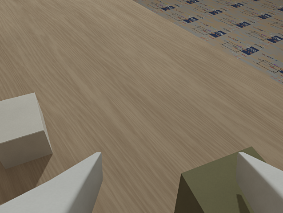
Less than 100 mm between the lens and the block seen at (18, 130)? Format: JSON
Answer:
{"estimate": false}
I want to know how far point (115, 30) is from the camera. Give it in mm. A rough figure will do. Format: JSON
Answer:
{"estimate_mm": 396}
is point (135, 41) behind point (277, 142) depth-wise
Format: JSON
Answer:
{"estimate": true}
Find the distance between point (191, 16) and the camera. Give it in mm. A rough figure will do. Format: JSON
Answer:
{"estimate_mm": 2493}
Please determine how far apart the block seen at (18, 130) and point (135, 41) are. Give it in mm. A rough figure will do. Format: JSON
Answer:
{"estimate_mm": 221}
Camera distance of point (4, 120), in mm? A rough figure will do. Format: JSON
Answer:
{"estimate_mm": 211}
How far is point (280, 98) from where the picture was taken, in mm? A rough figure will do. Format: JSON
Answer:
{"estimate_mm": 276}
the depth at point (168, 162), in mm? A rough figure will do. Format: JSON
Answer:
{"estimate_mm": 215}
